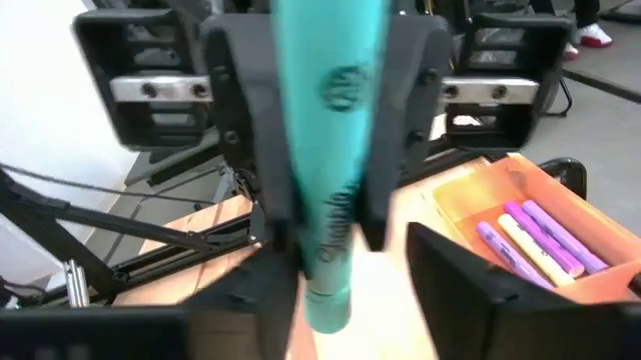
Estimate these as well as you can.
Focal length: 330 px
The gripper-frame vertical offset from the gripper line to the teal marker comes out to 60 mm up.
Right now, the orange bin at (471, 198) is 387 mm from the gripper tips.
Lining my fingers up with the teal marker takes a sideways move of 10 mm to the left.
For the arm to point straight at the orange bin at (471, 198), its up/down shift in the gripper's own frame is 125 mm down.
